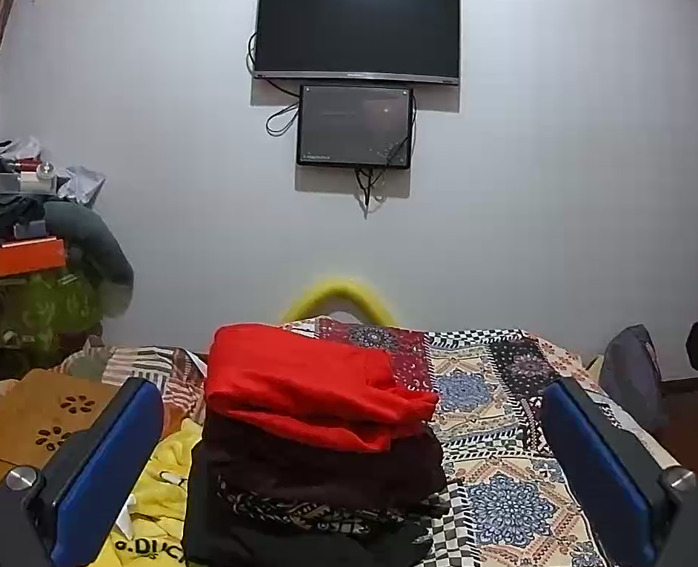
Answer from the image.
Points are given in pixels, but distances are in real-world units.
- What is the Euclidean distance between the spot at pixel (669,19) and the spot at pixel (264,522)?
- roughly 214.6 cm
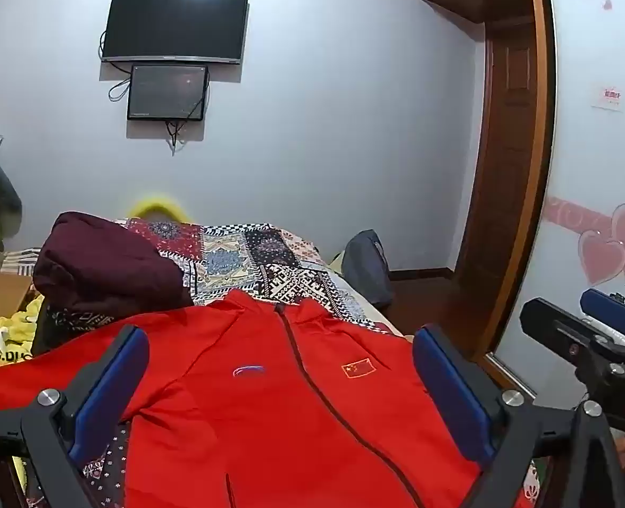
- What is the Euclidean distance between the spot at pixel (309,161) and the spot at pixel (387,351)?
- roughly 130.2 cm
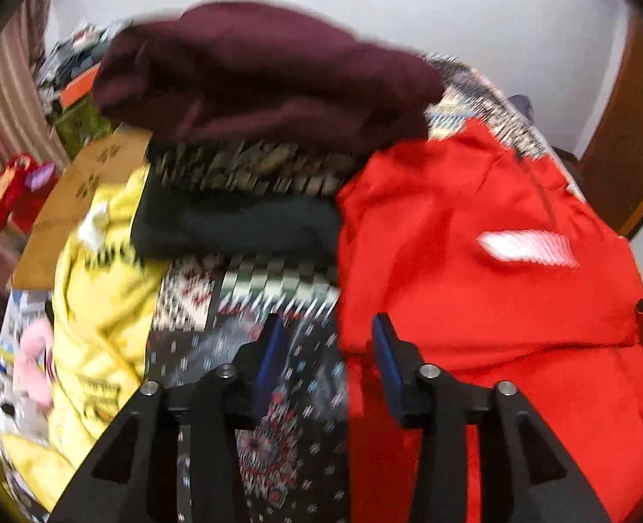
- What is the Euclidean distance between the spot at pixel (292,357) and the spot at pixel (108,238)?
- roughly 24.8 cm
